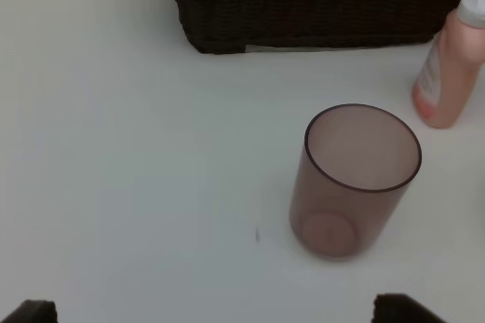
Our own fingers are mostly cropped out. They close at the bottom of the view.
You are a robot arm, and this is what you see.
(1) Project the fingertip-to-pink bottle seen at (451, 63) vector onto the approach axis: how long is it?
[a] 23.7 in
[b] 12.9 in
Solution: b
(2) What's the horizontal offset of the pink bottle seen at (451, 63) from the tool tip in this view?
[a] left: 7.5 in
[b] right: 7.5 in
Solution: b
